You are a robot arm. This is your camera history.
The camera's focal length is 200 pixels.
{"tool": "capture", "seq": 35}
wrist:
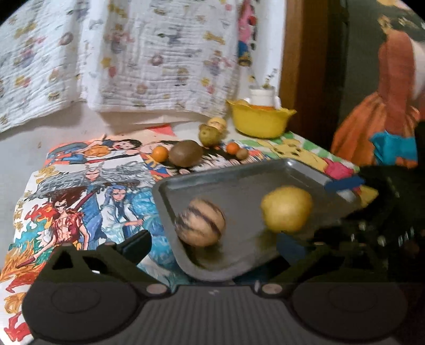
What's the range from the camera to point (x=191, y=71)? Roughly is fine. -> 50 centimetres
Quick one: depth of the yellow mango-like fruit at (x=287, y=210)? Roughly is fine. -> 20 centimetres
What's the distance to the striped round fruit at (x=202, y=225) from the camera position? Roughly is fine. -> 18 centimetres
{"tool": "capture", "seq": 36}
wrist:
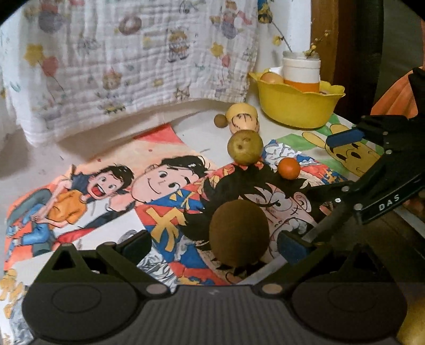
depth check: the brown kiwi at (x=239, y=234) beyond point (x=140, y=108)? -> No
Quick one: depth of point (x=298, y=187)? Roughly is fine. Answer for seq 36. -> 26 centimetres
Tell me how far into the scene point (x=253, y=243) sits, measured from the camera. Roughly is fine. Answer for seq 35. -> 21 centimetres
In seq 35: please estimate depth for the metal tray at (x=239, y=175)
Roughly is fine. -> 36 centimetres
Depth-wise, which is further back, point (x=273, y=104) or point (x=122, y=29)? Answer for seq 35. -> Point (x=273, y=104)
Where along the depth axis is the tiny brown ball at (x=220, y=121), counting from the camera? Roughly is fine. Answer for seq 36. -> 38 centimetres
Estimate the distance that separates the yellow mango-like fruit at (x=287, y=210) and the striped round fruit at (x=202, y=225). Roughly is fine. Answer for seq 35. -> 9 centimetres
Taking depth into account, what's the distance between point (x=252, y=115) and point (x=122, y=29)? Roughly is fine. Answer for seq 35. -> 43 centimetres
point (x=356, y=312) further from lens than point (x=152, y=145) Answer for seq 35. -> No
